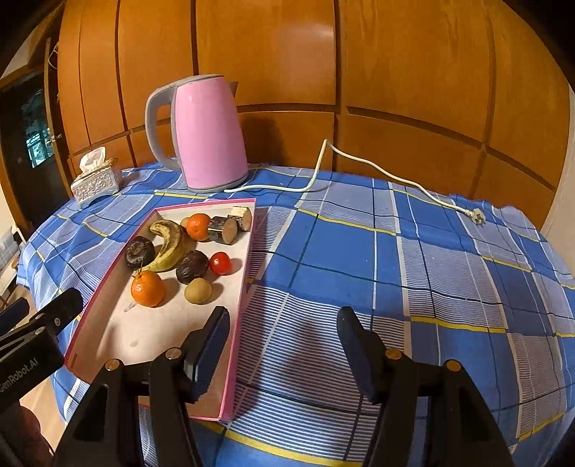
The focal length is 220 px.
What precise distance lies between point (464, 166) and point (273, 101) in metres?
0.496

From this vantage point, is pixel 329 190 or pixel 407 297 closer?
pixel 407 297

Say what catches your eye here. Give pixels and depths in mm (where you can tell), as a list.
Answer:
- pink kettle [207, 133]: 348 mm
- spotted banana [167, 244]: 262 mm
- pink-rimmed shallow box [237, 316]
- yellowish fruit [198, 290]: 209 mm
- small red fruit [220, 263]: 240 mm

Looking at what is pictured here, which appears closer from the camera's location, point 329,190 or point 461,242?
point 461,242

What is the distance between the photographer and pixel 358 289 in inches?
9.34

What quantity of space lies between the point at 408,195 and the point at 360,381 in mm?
440

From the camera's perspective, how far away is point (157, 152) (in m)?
0.358

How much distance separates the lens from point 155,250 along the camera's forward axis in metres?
0.269

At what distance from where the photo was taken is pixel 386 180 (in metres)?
0.471

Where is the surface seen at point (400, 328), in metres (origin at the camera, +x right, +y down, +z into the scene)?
(0.121, 0.080, 0.195)

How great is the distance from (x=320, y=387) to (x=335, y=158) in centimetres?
49.6

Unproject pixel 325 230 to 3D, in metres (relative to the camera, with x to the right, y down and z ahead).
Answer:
(0.062, -0.031, 0.320)

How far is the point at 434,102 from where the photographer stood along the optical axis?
0.321m

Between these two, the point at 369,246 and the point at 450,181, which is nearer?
the point at 369,246

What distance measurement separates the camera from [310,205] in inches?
14.44

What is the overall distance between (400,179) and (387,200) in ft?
0.289

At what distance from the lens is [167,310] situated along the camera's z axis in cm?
21.1

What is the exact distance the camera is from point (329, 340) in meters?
0.190
